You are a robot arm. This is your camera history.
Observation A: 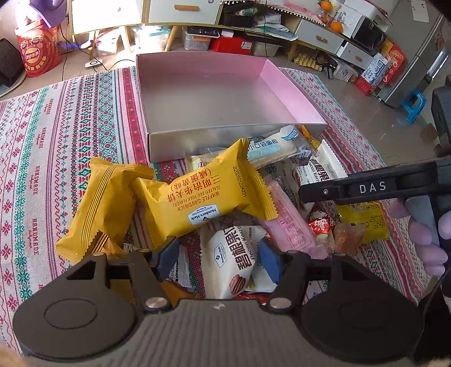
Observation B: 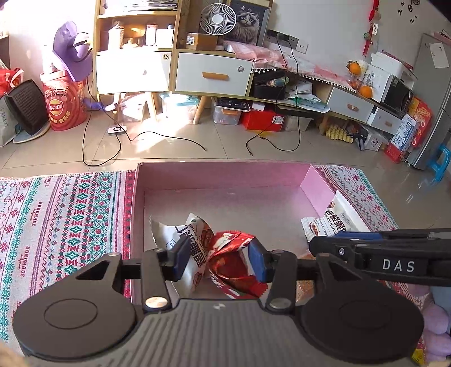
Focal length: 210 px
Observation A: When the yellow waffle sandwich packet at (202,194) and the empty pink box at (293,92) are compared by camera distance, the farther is the empty pink box.
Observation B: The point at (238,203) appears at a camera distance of 28 centimeters.
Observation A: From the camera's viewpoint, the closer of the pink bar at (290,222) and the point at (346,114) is the pink bar at (290,222).
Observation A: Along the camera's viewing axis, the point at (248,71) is 37 centimeters out.
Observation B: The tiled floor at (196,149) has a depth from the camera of 95 centimeters.
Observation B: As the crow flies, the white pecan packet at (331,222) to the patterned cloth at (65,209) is 32 centimeters.
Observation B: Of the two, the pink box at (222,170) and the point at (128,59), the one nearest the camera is the pink box at (222,170).
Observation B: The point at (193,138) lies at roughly 101 centimeters from the camera.
